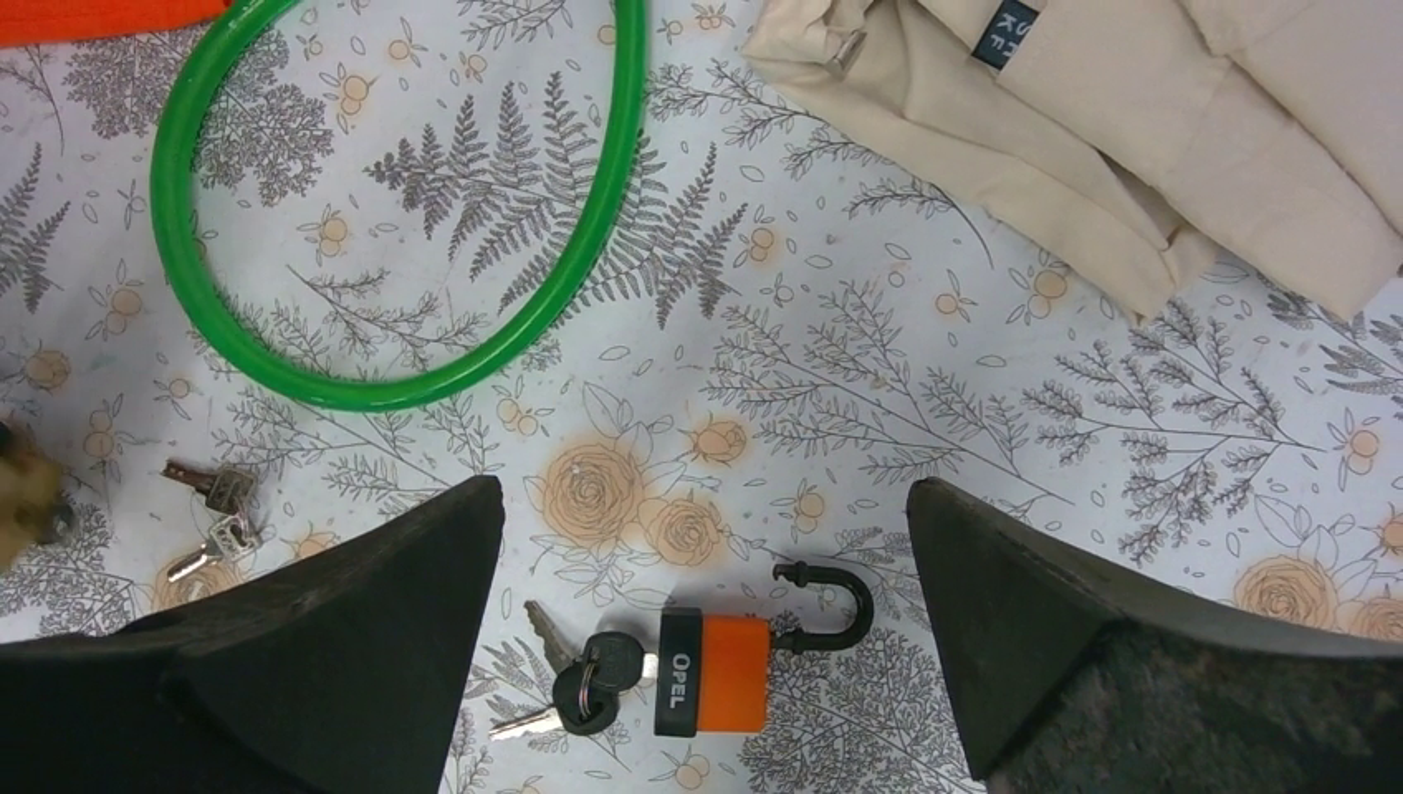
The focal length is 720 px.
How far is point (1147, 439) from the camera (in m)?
0.284
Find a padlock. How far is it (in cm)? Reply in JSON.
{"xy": [713, 645], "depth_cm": 26.8}
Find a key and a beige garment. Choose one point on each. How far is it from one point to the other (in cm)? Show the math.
Key: at (225, 487), depth ~ 29.3 cm
Beige garment: at (919, 103), depth ~ 26.9 cm
Offset in the image plane ~ 31.6 cm
Depth offset = 29.3 - 26.9 = 2.4 cm
Straight-line distance = sqrt(offset in the image plane**2 + depth offset**2) = sqrt(31.6**2 + 2.4**2) = 31.7 cm
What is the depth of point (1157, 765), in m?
0.068
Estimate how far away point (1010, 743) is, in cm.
10.1
